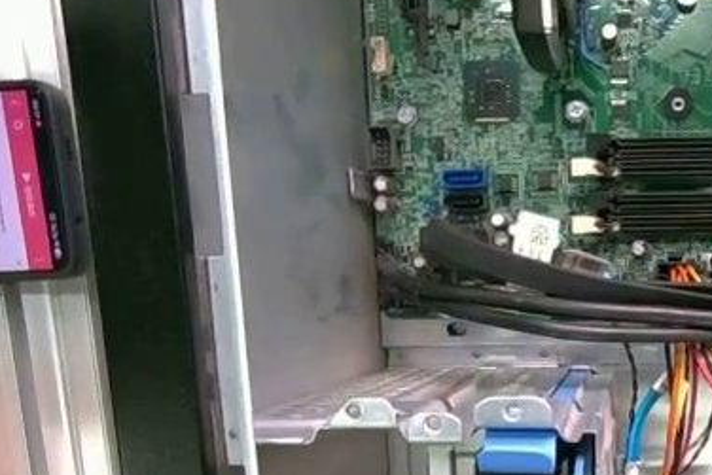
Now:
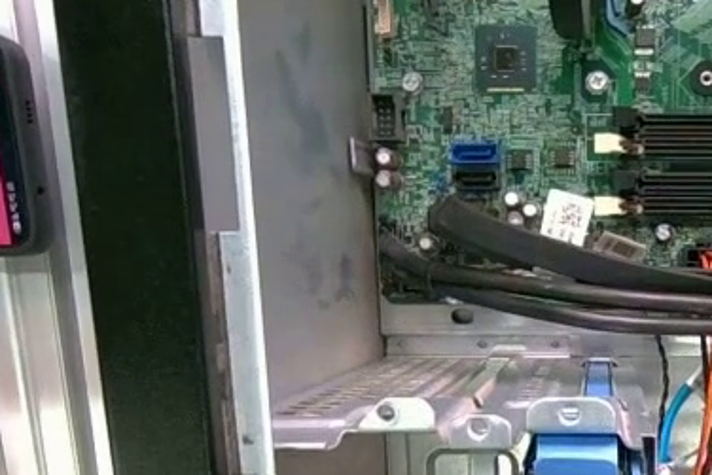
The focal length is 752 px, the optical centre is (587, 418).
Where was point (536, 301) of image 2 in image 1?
[510, 314]
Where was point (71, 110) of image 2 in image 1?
[84, 158]
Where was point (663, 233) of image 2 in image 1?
[638, 249]
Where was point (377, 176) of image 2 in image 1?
[375, 202]
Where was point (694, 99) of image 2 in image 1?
[666, 124]
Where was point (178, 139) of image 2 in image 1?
[171, 179]
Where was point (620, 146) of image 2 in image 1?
[595, 169]
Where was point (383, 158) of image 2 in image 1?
[380, 184]
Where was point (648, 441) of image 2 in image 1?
[589, 437]
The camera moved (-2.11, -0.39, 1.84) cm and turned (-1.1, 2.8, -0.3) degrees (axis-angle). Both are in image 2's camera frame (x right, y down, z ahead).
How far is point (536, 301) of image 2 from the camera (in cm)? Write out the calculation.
Same point in image 1: (510, 314)
Lens distortion: small
Corrected for the turn = (510, 314) rotated by (1.1, -2.8, 0.3) degrees = (473, 298)
Parallax in x = 473 − 536 = -63 px
Pixels from centre = 473 − 587 = -114 px
Depth = (focal length × move right − pixels from centre × move ahead) / parallax = (752 × (-2.11) − (-114) × 1.84) / (-63) = (-1586.72 − (-209.76)) / (-63) = -1376.96 / (-63) = 21.9 cm
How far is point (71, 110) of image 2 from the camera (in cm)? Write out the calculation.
Same point in image 1: (84, 158)
Lens distortion: too large to triangulate
Estimated depth ≈ 12.2 cm
